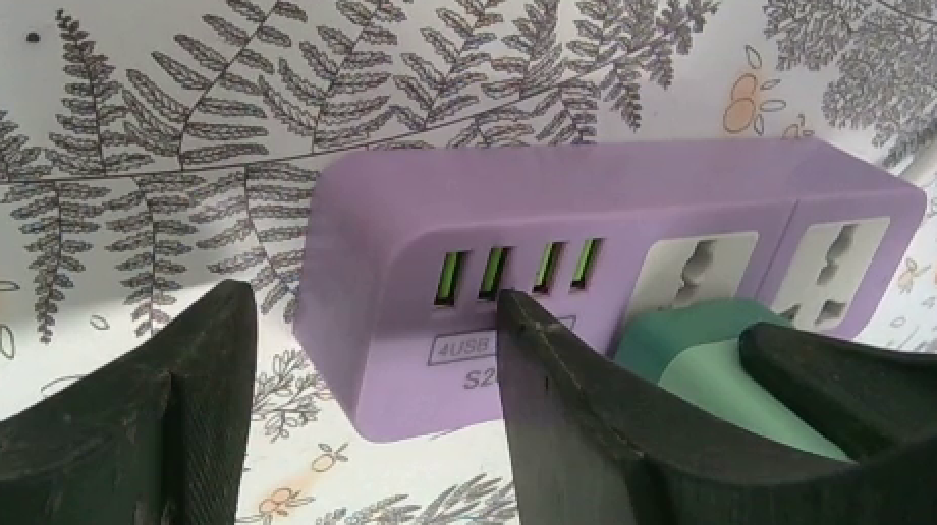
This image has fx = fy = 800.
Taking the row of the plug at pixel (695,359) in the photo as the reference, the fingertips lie above it.
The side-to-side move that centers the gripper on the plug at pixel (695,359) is 6.5 cm right.
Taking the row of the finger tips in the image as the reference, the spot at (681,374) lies below it.
